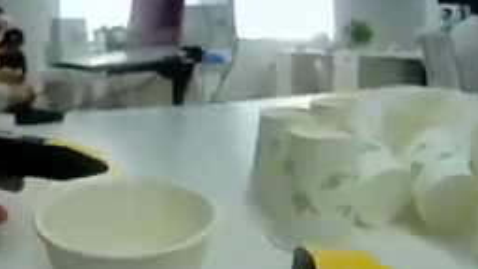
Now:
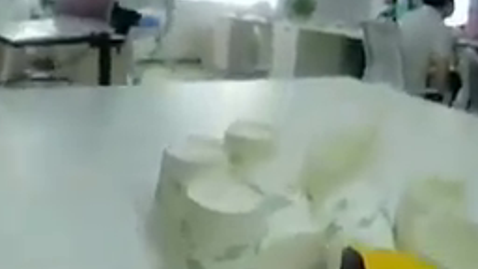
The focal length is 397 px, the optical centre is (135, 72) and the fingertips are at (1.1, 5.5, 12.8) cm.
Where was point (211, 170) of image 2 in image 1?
[303, 122]
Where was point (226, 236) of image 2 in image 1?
[327, 165]
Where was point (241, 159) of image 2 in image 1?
[326, 120]
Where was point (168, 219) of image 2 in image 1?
[270, 172]
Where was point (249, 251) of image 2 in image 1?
[348, 181]
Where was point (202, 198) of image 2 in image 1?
[302, 132]
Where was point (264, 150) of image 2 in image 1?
[345, 113]
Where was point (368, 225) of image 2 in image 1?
[448, 157]
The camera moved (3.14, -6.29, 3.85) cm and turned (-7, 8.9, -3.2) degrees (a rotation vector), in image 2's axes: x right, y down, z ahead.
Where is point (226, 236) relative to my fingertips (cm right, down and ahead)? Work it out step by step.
Same point in image 1: (327, 165)
Lens distortion: significant, but it mostly cancels in the depth
With the camera's turn undone = (327, 165) rotated by (7, -8.9, 3.2) degrees = (249, 119)
Disparity in y = 119 - 236 = -117 px
Pixels from centre = 119 - 72 = 47 px
Depth = (focal length * move down - pixels from centre * move ahead) / disparity = (397 * (-6.29) - 47 * 3.85) / (-117) = (-2497.13 - 180.95) / (-117) = -2678.08 / (-117) = 22.9 cm
Right of the camera ≈ 5.7 cm
Down from the camera ≈ 10.3 cm
From the fingertips = (right, down, depth) - fingertips = (5.7, 10.3, 22.9) - (1.1, 5.5, 12.8) = (4.6, 4.8, 10.1) cm
Between the fingers? no
